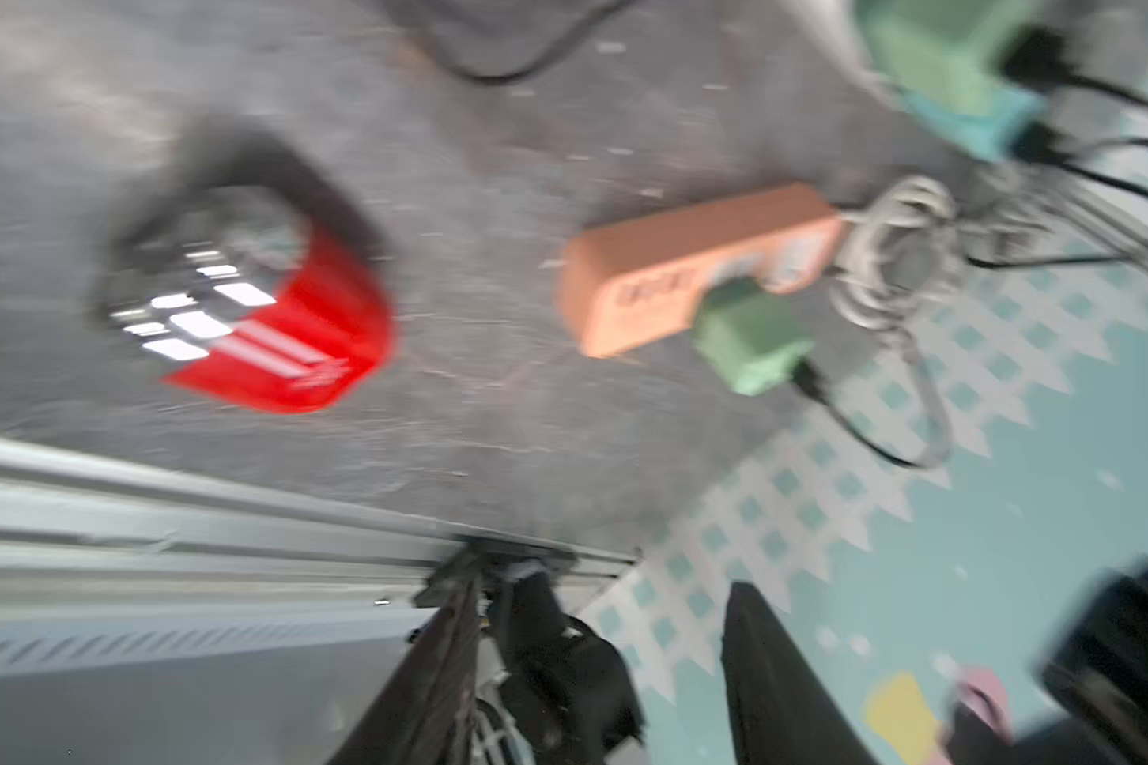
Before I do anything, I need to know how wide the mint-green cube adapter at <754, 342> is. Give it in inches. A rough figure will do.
Close to 2 in.

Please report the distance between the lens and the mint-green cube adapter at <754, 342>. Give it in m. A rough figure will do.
The camera is 0.24 m from the mint-green cube adapter at <754, 342>.

